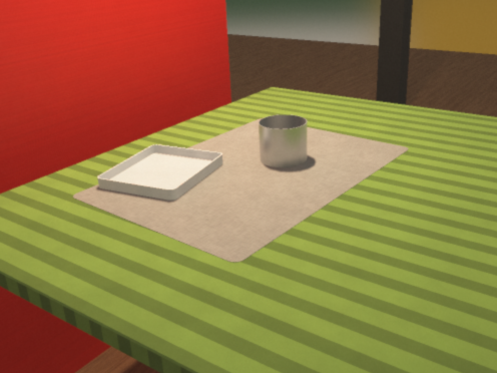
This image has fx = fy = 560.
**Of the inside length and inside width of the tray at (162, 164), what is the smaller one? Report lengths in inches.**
6.5

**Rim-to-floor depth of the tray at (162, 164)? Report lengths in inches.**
0.7

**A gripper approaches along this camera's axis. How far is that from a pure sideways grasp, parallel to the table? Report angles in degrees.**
24

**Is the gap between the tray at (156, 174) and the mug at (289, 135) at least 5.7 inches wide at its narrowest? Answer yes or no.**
No.

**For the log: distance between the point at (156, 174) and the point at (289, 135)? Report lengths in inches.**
10.5

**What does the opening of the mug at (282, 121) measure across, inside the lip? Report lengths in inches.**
3.7

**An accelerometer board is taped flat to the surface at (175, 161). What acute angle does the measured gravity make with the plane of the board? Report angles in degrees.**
90

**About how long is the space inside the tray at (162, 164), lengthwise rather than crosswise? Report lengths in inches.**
7.4

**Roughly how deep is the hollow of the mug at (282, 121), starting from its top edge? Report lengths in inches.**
3.0

